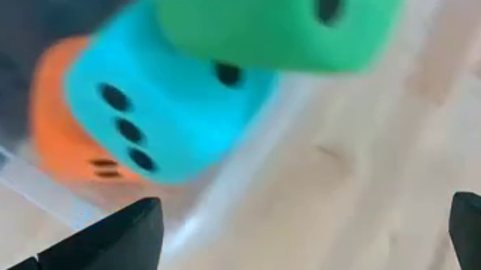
1. Is it untrue that the orange-red die near <75, 160> is not left of the small blue die near <167, 105>?
Yes
2. Suppose someone at the camera is told the orange-red die near <75, 160> is rightward of the small blue die near <167, 105>. Were they told the truth?
No
3. If a point cloud filter discards everything beyond a cutoff distance, which of the small blue die near <167, 105> or the orange-red die near <75, 160> could survive while the other is cut?
The small blue die
